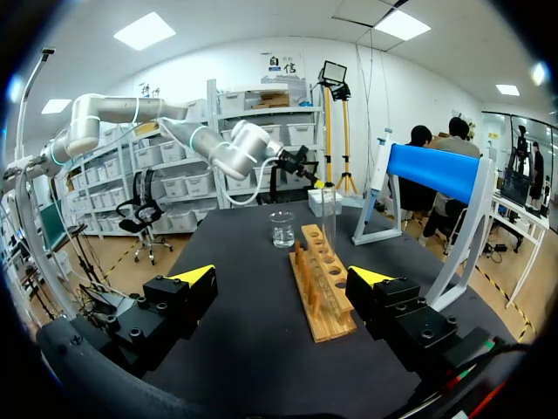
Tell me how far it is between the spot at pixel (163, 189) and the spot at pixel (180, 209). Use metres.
0.3 metres
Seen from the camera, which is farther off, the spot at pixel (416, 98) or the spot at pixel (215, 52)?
the spot at pixel (416, 98)
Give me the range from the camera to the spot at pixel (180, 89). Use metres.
1.9 metres
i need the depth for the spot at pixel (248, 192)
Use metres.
2.0 metres
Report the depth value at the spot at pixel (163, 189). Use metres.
2.0 metres
